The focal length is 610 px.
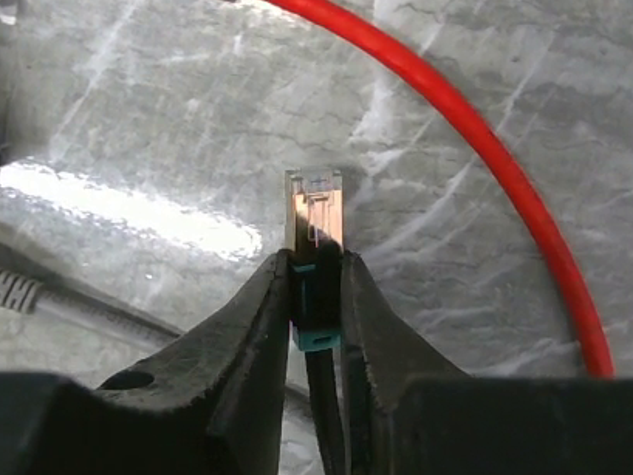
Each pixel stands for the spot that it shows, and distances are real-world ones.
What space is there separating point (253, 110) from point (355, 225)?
37 mm

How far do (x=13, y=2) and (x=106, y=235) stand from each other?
0.060m

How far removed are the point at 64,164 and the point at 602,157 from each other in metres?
0.130

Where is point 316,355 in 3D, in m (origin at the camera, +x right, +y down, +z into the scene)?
(0.000, 0.029, 0.153)

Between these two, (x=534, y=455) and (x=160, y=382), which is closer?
(x=534, y=455)

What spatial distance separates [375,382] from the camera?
0.075 meters

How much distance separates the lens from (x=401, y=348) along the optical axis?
9.0 cm

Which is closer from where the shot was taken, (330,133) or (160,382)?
(160,382)

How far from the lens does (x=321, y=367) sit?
0.507ft

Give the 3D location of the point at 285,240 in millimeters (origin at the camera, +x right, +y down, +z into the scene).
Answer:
(-7, 1, 148)

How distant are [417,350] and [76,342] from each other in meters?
0.112

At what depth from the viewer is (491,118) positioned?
13.7cm

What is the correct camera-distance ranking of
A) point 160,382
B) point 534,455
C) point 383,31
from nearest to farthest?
point 534,455
point 160,382
point 383,31

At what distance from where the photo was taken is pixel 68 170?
0.153 meters

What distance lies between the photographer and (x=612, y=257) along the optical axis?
0.468 ft

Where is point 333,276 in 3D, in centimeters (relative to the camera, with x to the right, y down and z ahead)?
(0.4, 0.9, 14.5)

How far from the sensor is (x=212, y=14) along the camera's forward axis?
5.41 inches

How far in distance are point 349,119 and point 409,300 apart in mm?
47

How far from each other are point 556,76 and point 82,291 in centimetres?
12.9

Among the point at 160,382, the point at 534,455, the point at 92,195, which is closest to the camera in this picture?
the point at 534,455

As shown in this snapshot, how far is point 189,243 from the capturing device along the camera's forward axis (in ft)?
0.509

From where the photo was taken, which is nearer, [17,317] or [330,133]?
[330,133]

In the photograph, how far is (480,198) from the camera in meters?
0.142
